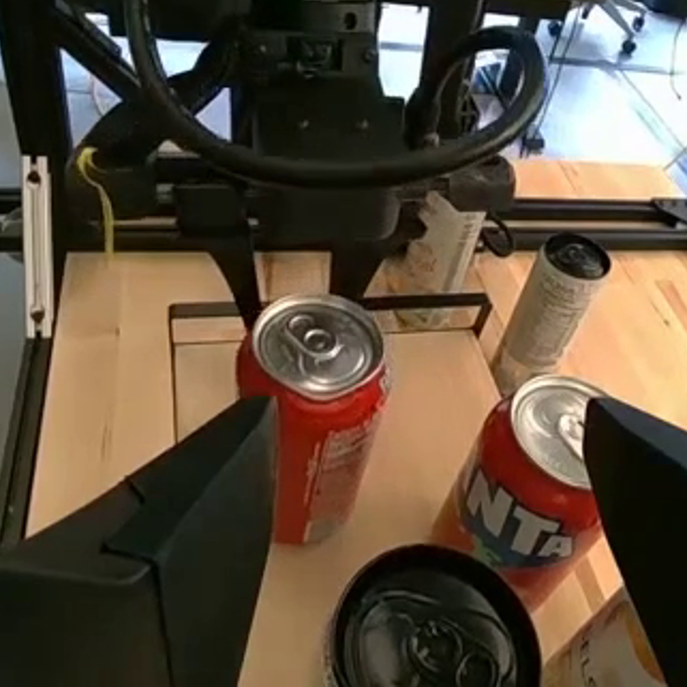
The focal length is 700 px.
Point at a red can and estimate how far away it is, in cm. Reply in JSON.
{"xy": [313, 352], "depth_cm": 27.6}
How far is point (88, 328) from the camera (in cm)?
60.5
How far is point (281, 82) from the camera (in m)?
0.257
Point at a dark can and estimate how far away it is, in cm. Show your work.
Pixel: (431, 626)
Endpoints: (334, 616), (527, 616)
Size in pixels = 527 − 334 = 193 px
Physical size ≈ 5.2 cm
Distance from the camera = focal length × physical size ÷ size in pixels = 700 × 5.2 ÷ 193 = 18.9 cm
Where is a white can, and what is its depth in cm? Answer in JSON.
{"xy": [608, 632], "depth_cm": 22.1}
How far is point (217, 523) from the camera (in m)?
0.073
